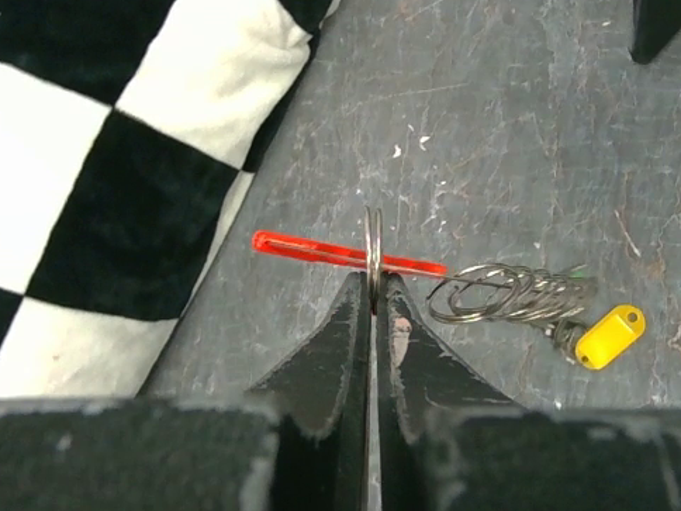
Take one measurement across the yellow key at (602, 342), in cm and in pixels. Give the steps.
True size ≈ 4.8 cm
Opposite edges: (581, 362), (639, 311)
Apparent size = √((639 - 581)² + (362 - 311)²) = 77 px
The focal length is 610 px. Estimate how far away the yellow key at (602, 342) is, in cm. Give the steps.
Depth = focal length × true size / apparent size = 610 × 4.8 / 77 = 38.0 cm
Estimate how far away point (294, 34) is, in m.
0.531
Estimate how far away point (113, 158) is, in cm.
45.4
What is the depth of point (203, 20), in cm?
47.4
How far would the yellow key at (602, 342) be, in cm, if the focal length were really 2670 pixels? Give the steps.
Depth = focal length × true size / apparent size = 2670 × 4.8 / 77 = 166.4 cm
